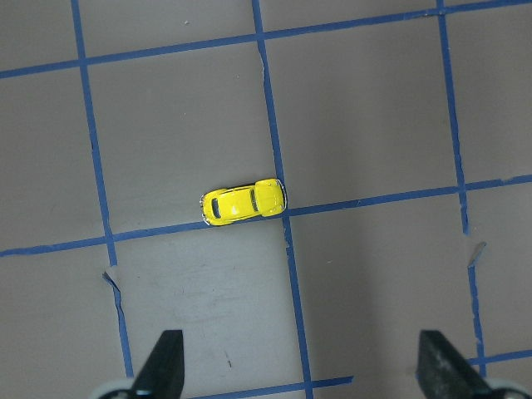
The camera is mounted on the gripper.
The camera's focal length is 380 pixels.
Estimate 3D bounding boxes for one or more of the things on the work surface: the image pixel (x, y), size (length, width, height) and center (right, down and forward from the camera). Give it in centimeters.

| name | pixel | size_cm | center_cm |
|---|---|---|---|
| yellow toy car | [266, 198] | [11.0, 4.6, 3.6] | [-2.9, 0.4, 50.2] |

